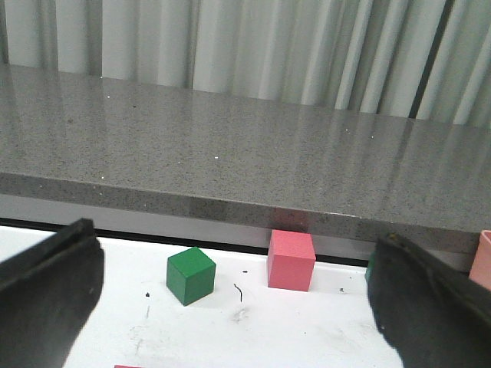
Q: Tap the green cube seen at (189, 267) on its side farthest from the pink cube seen at (290, 254). Does it scoot left or right as the camera sees it?
A: right
Q: Suppose a robot labels objects in order along a horizontal pass, and the green cube seen at (189, 267) gets an earlier label than the pink cube seen at (290, 254). Did it start at the right or left?
A: left
